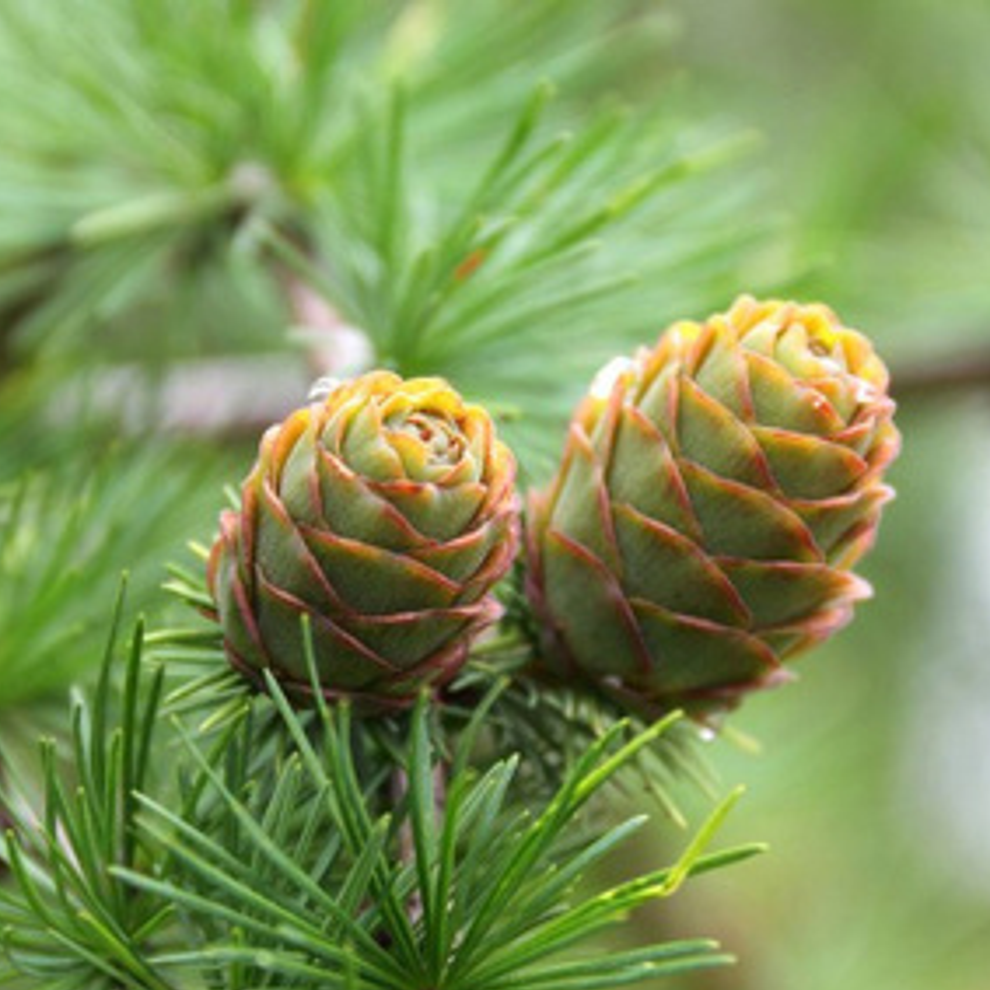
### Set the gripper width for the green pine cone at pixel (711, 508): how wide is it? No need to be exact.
2 cm.

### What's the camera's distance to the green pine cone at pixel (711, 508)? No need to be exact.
20 cm.

